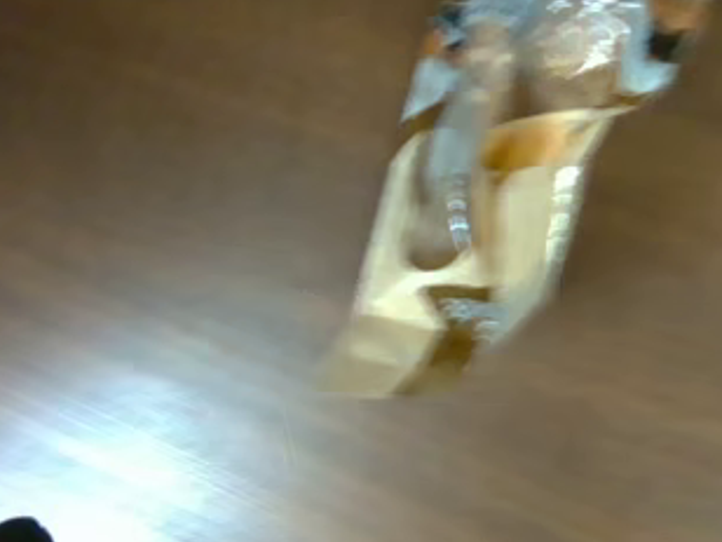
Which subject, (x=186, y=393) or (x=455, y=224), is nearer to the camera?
(x=455, y=224)

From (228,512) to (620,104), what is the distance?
26.6 centimetres

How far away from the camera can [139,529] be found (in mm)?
402

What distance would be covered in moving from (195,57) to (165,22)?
0.02m

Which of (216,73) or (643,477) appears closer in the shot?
(643,477)

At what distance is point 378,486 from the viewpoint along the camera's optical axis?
0.35 m

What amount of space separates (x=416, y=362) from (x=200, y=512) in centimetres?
15.3

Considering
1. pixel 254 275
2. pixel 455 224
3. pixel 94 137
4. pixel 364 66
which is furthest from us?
pixel 94 137

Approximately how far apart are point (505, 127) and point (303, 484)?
0.20 m

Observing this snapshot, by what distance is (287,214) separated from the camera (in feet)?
1.19

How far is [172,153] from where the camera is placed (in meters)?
0.38

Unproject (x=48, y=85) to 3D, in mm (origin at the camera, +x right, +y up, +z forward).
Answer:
(-147, 89, 403)

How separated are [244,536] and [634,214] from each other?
239 mm

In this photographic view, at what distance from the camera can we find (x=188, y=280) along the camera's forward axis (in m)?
0.38

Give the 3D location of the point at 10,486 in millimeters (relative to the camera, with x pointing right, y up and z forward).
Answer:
(-176, -111, 428)

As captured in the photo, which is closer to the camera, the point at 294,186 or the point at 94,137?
the point at 294,186

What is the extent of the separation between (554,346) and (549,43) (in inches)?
5.02

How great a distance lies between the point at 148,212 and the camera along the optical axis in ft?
1.27

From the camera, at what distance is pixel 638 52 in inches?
9.54

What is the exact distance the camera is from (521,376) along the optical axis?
0.33m

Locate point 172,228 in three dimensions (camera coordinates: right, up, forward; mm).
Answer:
(-86, 20, 383)

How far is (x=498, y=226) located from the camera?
0.915ft

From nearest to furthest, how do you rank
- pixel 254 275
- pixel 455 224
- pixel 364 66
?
pixel 455 224 < pixel 364 66 < pixel 254 275
